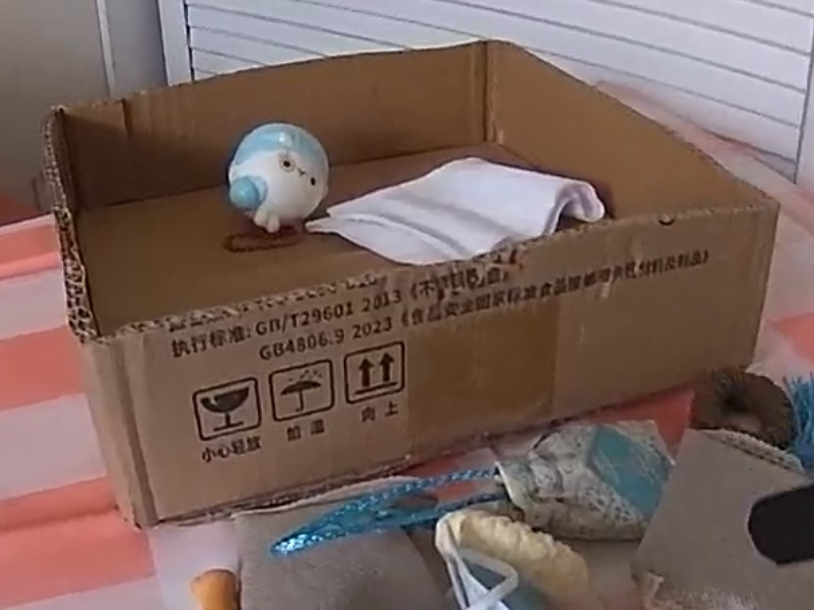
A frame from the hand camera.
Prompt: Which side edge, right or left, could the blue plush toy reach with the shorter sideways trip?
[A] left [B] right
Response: A

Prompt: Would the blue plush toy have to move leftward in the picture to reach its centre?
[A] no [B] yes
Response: A

